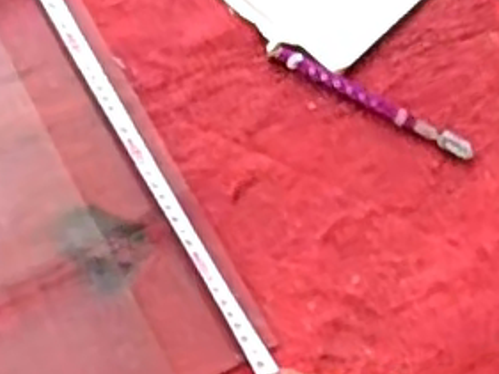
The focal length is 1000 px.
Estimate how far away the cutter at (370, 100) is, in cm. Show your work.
Edge pixels: (271, 46), (475, 158)
True size across the view ~ 17.2 cm
Size in pixels = sqrt((475 - 271)**2 + (158 - 46)**2) = 233 px
Distance = focal length * true size / size in pixels = 1000 * 17.2 / 233 = 73.8 cm
